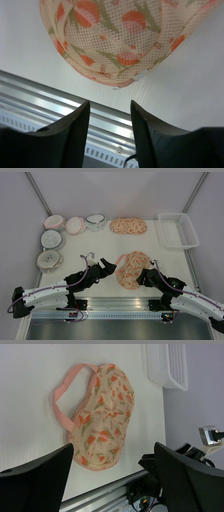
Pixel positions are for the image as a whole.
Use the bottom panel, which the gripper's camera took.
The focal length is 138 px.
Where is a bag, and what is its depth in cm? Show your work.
Location: (103, 421)
Edges: (77, 462), (103, 364)
Size in the image = √((103 - 77)² + (462 - 364)²) = 101 px
Real size ≈ 26.5 cm
Distance = focal length · real size / size in the image = 138 · 26.5 / 101 = 36.2 cm
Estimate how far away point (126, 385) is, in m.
0.407
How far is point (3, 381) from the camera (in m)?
0.231
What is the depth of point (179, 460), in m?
0.093
